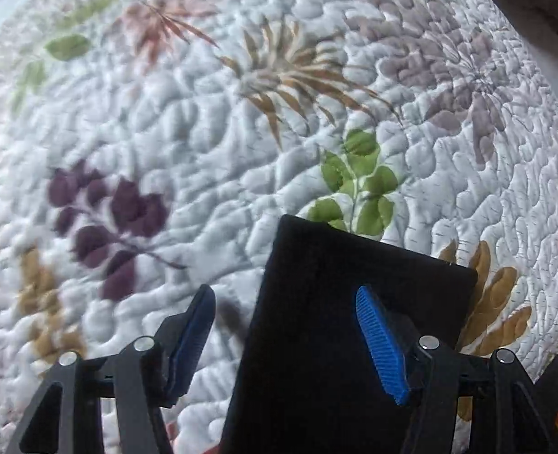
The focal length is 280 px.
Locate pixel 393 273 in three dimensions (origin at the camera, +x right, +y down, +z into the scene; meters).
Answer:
(0.052, 0.022, 0.121)

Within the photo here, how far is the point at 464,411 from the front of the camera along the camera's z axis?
0.122 meters

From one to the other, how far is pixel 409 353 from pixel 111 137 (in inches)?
6.63

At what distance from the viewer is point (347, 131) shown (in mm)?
137

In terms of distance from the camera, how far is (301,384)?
0.373ft

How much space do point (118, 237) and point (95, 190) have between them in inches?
1.19

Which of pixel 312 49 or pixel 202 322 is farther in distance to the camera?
pixel 312 49

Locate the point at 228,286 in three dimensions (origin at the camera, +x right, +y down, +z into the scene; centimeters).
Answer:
(-2.3, 2.7, 12.5)

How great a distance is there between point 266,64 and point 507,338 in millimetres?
232

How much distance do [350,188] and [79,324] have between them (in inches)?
6.35

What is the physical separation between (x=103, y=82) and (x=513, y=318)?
12.21 inches

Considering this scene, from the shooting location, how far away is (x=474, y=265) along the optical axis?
0.133 m

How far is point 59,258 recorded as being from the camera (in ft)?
0.395

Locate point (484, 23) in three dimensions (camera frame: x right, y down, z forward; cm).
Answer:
(20.2, -19.8, 16.2)

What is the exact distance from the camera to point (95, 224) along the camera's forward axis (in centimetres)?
12.4

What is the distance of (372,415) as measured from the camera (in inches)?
4.44

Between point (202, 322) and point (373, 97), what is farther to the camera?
point (373, 97)

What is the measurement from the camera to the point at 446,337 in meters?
0.119

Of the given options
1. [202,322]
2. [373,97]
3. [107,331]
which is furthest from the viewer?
[373,97]

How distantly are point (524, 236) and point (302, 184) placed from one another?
0.535 ft

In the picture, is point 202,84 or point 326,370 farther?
point 202,84

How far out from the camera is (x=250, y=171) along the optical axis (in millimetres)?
132

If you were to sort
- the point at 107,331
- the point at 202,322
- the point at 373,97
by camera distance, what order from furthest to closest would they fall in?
1. the point at 373,97
2. the point at 107,331
3. the point at 202,322
